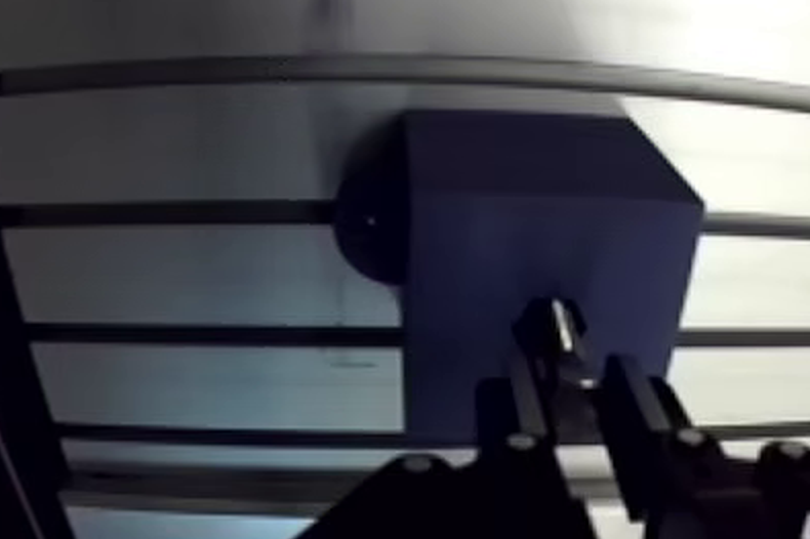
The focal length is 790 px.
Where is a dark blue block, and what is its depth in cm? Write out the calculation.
Location: (554, 208)
Edges: (407, 276), (687, 276)
Apparent size = 687 - 407 = 280 px
True size: about 7.4 cm
Depth = focal length * true size / apparent size = 790 * 7.4 / 280 = 20.9 cm
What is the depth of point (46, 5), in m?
0.22
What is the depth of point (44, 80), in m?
0.24
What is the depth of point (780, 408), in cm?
32.1
